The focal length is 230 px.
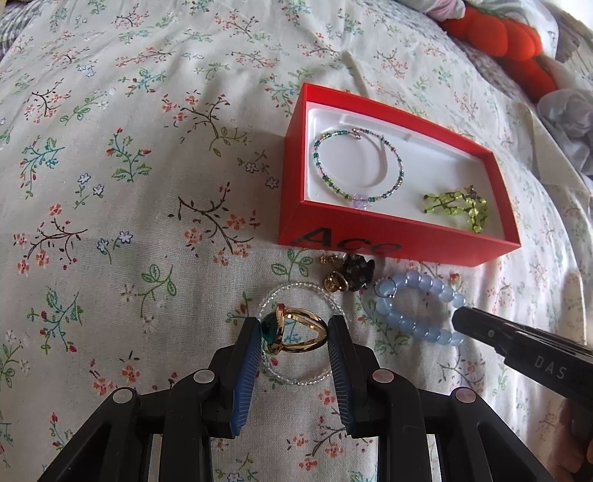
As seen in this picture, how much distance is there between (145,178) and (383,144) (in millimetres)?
164

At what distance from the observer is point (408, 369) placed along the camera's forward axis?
16.5 cm

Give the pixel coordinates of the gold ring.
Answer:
[297, 332]

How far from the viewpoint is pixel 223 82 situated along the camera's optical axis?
0.199m

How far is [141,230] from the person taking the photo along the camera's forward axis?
0.143 m

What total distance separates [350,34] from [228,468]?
47.1 cm

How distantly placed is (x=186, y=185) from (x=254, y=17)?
0.927 ft

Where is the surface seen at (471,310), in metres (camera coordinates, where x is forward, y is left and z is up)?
(0.164, -0.125, -0.044)

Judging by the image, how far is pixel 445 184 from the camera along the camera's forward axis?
7.15 inches

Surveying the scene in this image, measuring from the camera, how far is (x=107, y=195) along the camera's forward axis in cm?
14.3

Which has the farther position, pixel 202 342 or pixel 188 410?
pixel 202 342

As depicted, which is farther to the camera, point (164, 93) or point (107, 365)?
point (164, 93)

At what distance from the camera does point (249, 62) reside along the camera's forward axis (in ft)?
0.744

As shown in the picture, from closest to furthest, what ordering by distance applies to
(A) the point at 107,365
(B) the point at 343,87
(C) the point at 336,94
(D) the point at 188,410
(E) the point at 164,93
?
(D) the point at 188,410 < (A) the point at 107,365 < (C) the point at 336,94 < (E) the point at 164,93 < (B) the point at 343,87

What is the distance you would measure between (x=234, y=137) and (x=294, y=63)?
14.4 centimetres

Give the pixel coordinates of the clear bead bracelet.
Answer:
(297,297)

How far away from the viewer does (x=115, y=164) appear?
0.495ft

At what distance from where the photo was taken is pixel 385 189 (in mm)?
164

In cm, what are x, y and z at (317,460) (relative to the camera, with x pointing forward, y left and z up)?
(12.8, -1.2, -12.7)
